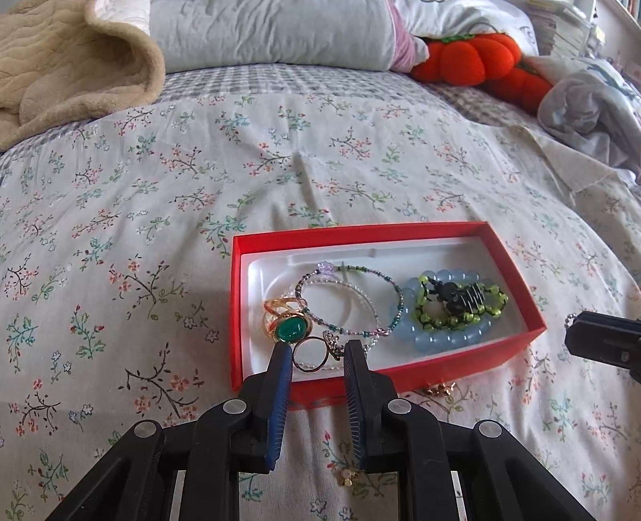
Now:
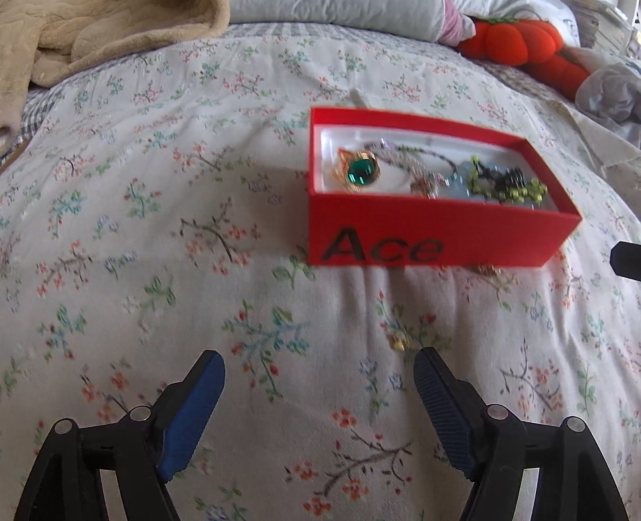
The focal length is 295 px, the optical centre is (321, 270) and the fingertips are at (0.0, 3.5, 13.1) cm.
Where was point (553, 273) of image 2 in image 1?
[515, 367]
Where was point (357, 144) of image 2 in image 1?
[290, 271]
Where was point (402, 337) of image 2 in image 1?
[349, 474]
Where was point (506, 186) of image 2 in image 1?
[459, 312]
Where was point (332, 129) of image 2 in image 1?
[261, 258]
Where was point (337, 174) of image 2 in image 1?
[266, 329]
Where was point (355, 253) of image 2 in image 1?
[296, 403]
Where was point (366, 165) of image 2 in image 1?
[295, 324]
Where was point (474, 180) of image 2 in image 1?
[422, 307]
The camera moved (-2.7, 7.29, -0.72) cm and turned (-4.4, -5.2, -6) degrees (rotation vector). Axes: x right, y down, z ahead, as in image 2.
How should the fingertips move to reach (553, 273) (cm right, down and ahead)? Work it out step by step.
Match in image 1: (515, 367)
Lens distortion: too large to triangulate
Depth by eye ≈ 17.9 cm
Right of the camera ≈ 18.3 cm
Down from the camera ≈ 0.3 cm
Offset = (right, down, depth) - fingertips = (18.3, 0.3, 17.9) - (0.0, 3.5, 13.1) = (18.3, -3.2, 4.8) cm
Between the fingers? no
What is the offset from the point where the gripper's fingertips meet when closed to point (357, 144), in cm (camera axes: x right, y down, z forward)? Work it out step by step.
Match in image 1: (290, 271)
Lens distortion: too large to triangulate
Depth by eye ≈ 18.9 cm
Right of the camera ≈ 2.5 cm
Down from the camera ≈ -8.6 cm
Offset = (right, down, depth) - fingertips = (2.5, -8.6, 18.9) - (0.0, 3.5, 13.1) = (2.5, -12.1, 5.8) cm
Between the fingers? no
